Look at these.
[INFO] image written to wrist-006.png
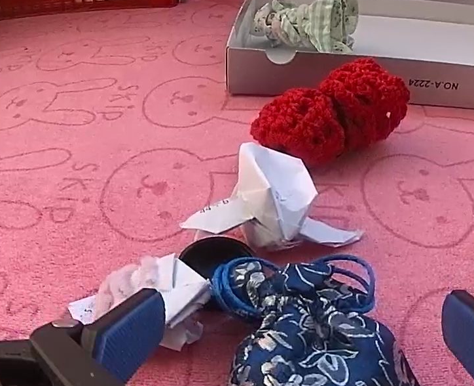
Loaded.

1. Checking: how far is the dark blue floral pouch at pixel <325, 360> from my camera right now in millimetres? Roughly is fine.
124
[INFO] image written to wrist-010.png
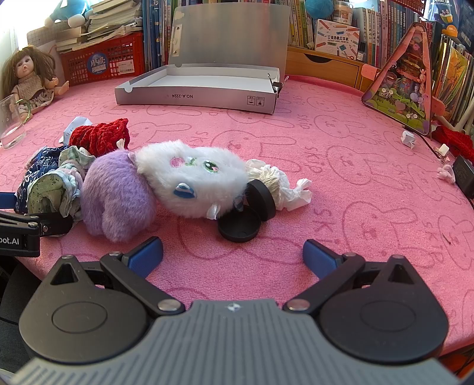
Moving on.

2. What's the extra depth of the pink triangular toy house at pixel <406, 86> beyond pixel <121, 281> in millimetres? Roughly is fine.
275
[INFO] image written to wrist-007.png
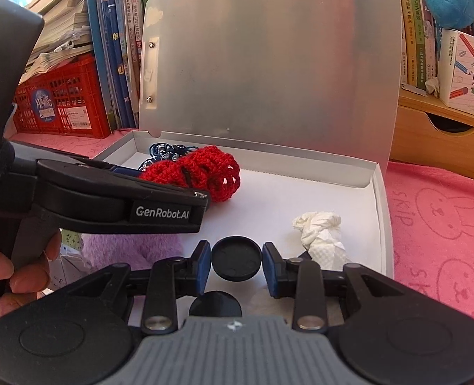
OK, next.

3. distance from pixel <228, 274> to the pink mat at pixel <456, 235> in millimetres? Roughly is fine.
233
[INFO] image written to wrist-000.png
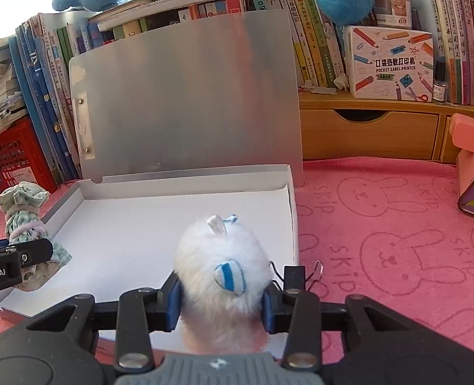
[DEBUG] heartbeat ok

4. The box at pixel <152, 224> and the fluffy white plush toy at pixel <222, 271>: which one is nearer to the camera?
fluffy white plush toy
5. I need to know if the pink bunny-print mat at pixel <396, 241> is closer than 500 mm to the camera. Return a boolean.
true
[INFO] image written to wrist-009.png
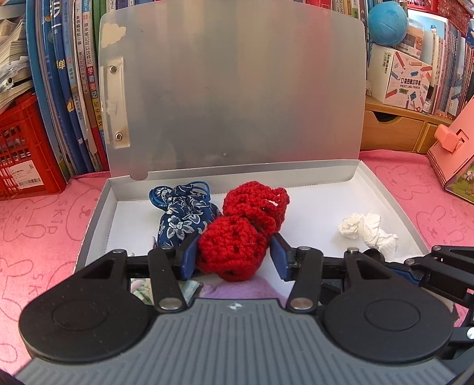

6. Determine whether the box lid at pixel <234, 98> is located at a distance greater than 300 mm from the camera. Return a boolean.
false
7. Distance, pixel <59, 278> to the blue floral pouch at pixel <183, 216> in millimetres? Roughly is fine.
147
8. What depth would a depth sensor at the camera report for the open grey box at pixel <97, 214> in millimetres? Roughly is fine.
177
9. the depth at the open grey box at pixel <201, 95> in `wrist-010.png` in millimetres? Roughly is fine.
330
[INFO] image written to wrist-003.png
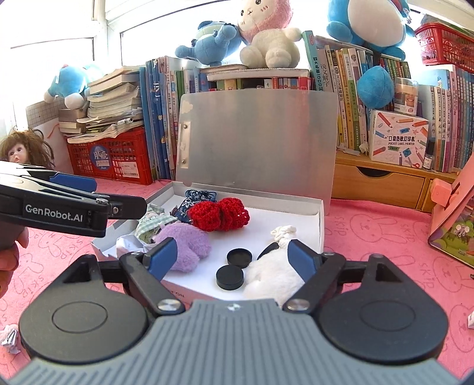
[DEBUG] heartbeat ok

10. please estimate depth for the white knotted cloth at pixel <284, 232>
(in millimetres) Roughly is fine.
279
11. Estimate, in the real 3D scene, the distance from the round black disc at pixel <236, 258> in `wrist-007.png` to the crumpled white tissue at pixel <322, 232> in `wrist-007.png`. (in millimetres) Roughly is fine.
61
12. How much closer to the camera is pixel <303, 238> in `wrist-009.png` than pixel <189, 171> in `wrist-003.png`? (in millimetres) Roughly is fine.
258
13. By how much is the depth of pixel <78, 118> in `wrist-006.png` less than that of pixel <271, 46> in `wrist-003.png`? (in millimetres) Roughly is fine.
55
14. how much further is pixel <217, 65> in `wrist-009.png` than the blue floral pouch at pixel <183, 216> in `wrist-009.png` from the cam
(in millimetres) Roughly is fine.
33
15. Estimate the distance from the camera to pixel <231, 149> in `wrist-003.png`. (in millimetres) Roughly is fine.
423
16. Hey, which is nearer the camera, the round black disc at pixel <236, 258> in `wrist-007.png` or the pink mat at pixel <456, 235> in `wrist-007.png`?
round black disc
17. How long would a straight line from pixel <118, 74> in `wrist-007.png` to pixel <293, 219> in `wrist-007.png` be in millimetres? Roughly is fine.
328
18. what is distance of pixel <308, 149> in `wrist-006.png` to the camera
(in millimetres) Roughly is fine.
252
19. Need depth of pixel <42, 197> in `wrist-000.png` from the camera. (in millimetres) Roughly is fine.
209
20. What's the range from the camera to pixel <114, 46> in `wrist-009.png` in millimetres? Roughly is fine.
173
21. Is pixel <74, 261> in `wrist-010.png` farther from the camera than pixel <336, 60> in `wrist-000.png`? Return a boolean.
false
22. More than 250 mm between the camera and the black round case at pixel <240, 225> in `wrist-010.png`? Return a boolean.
false
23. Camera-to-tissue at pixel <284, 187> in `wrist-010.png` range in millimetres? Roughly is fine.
178
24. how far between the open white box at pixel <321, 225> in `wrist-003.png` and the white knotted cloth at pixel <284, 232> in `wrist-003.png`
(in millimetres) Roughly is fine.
57
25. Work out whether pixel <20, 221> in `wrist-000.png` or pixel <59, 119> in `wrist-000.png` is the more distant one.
pixel <59, 119> in `wrist-000.png`
